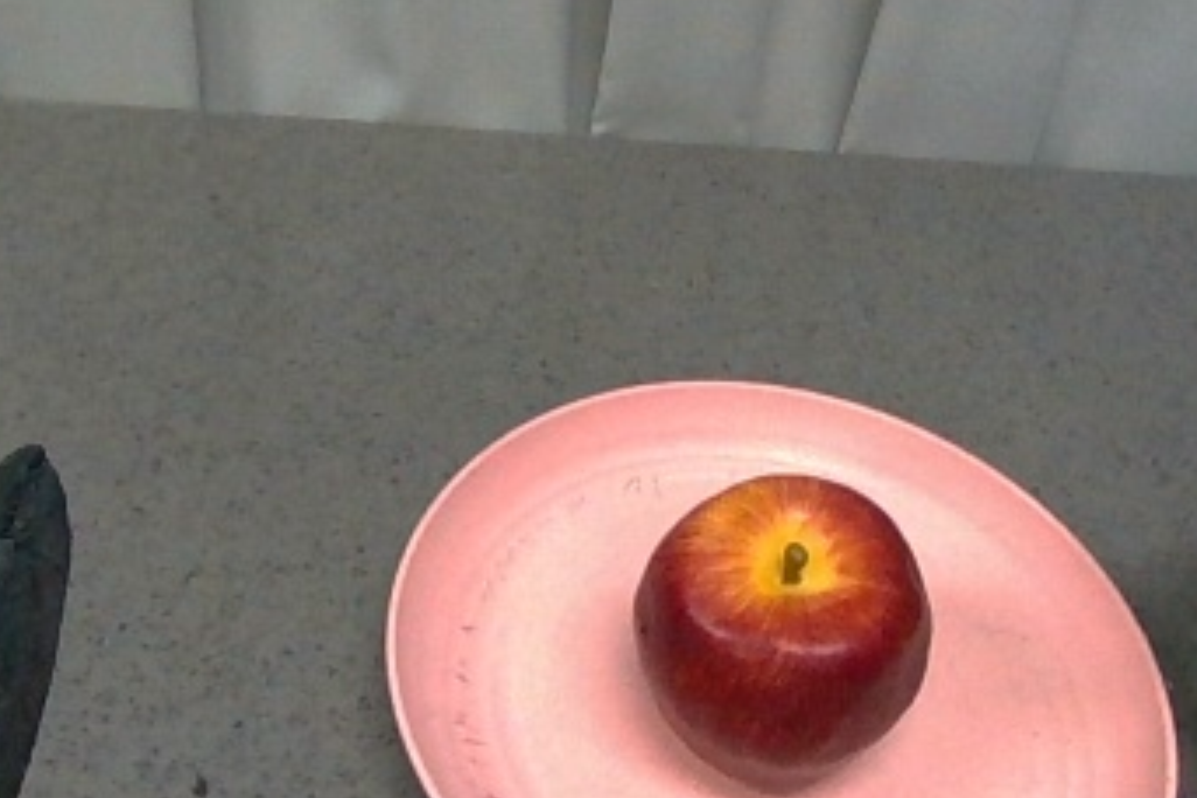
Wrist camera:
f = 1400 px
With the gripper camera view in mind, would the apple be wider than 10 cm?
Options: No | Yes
No
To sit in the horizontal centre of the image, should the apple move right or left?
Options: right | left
left
